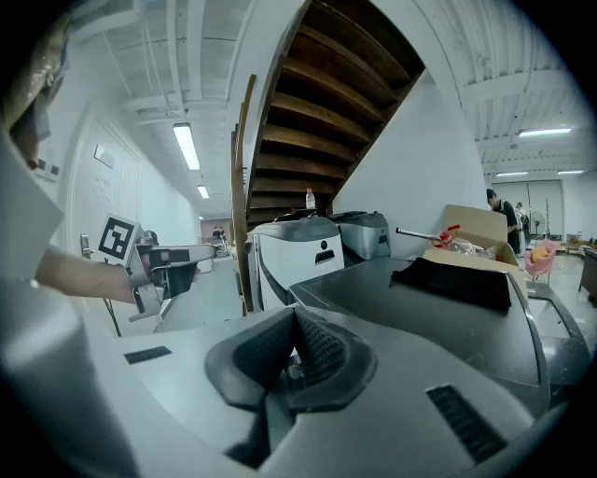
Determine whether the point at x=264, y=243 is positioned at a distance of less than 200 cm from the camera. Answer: yes
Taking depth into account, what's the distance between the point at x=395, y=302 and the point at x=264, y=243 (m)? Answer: 0.70 m
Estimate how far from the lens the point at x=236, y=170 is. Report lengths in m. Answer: 1.48 m
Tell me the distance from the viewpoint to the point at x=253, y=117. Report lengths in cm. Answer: 138 cm
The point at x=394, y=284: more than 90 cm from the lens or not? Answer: no
